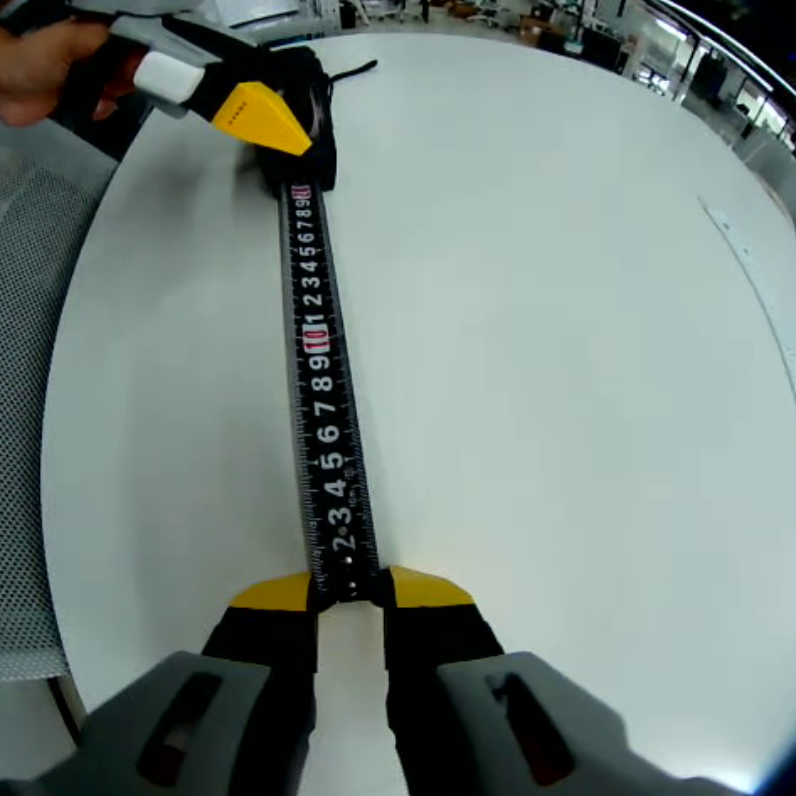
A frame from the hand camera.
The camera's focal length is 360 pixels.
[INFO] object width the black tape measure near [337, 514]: 0.9 inches
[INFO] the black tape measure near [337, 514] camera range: 4.6 inches
